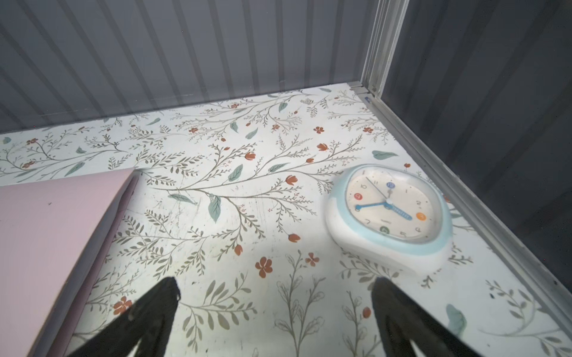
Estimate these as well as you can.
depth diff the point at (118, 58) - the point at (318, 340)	8.7 inches
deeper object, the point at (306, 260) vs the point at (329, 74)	the point at (329, 74)
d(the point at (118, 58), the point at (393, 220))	19.7 inches
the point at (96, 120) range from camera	15.5 inches
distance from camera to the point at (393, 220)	7.0 inches
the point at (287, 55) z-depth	16.0 inches
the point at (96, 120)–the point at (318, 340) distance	19.9 inches
